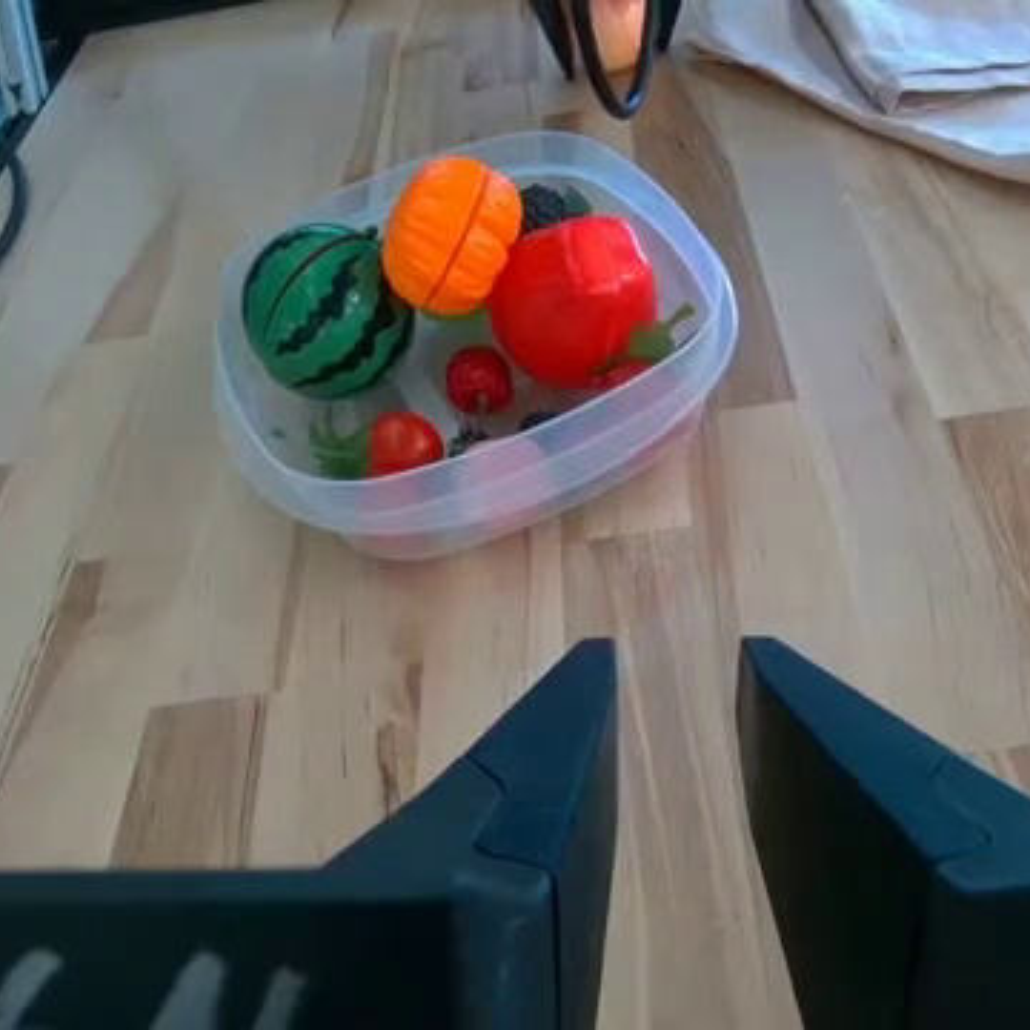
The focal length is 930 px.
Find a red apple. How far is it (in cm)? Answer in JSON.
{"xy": [582, 296], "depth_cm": 29.2}
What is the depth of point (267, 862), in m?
0.24
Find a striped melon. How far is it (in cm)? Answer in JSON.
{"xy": [327, 304], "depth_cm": 30.0}
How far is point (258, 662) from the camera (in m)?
0.28
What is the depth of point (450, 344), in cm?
34.9
